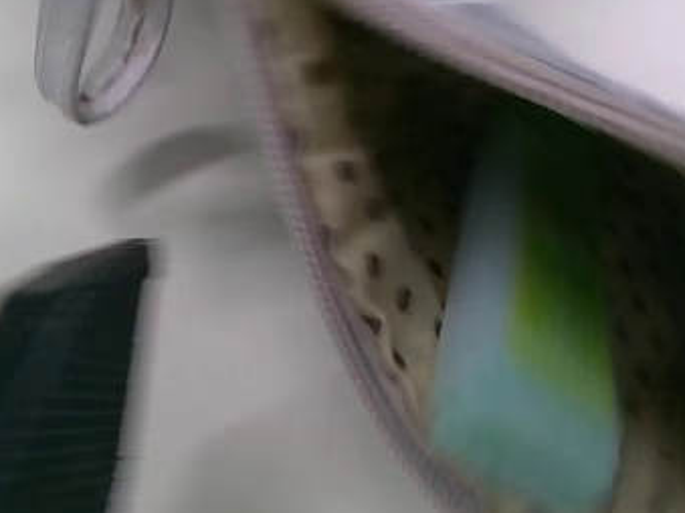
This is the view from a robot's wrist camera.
- Could you estimate how far the spot at pixel (x=388, y=370) is from the camera, in centimetres?
- About 10.7 centimetres.
- Could you estimate how far the spot at pixel (x=318, y=255) is from the camera, in centimetres?
- About 11.0 centimetres.
- Could you estimate how far the spot at pixel (x=544, y=320) is from the camera, in centimetres?
- About 9.8 centimetres.
- Could you estimate how far the spot at pixel (x=17, y=427) is from the camera, in centimetres?
- About 6.5 centimetres.
